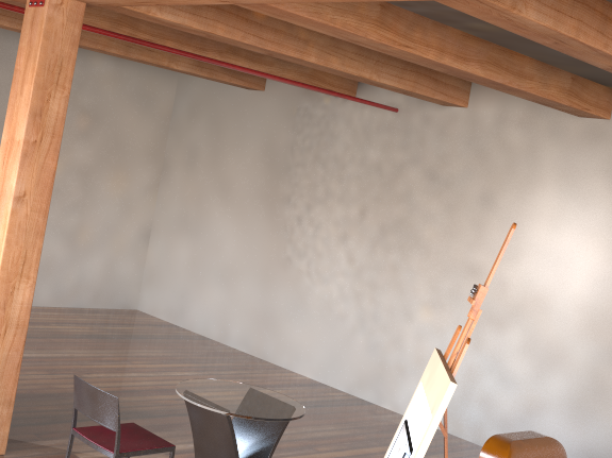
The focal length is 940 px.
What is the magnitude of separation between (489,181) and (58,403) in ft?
14.7

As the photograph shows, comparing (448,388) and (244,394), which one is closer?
(448,388)

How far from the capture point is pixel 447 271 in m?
9.51

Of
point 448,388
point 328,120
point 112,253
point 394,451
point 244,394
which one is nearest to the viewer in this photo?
point 448,388

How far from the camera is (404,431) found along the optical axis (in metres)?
3.87

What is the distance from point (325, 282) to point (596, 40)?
5825mm

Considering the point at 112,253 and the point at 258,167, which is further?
the point at 112,253

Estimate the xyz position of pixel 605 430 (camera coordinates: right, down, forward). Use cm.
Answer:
(248, 167, 837)

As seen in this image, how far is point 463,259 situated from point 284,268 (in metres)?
2.39

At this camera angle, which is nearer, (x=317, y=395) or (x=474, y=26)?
(x=474, y=26)

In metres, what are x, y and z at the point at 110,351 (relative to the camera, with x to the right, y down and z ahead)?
(-2.07, 1.29, 10.00)

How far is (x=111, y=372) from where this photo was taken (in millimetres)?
9106

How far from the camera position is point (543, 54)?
7205 millimetres

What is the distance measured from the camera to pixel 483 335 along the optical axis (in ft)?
30.2

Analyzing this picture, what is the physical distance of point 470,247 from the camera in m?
9.35

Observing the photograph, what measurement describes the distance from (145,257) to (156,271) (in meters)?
0.31

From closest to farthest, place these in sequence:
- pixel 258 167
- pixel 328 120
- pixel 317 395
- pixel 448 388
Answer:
pixel 448 388
pixel 317 395
pixel 328 120
pixel 258 167

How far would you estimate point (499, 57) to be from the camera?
712 cm

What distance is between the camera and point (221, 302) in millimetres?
11686

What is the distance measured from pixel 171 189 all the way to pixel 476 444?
537 centimetres

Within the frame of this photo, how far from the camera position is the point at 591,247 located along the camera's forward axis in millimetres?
8532

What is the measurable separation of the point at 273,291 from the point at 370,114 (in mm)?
2396

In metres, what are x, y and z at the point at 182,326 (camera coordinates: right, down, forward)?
(-1.58, 1.25, 12.15)
